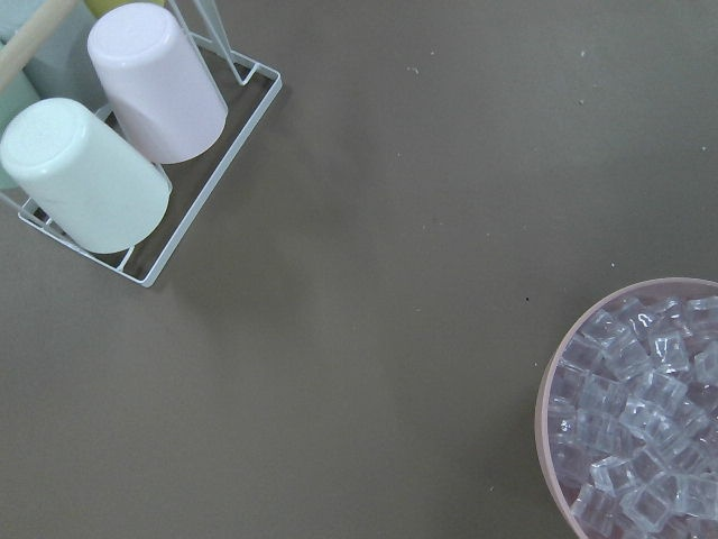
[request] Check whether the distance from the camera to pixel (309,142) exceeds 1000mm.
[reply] No
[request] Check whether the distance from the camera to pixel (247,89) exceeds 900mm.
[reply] No
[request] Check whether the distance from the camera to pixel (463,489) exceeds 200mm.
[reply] Yes
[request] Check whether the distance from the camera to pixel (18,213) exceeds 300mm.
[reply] Yes
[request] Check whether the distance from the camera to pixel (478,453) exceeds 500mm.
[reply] No
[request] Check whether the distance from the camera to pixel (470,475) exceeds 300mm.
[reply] Yes
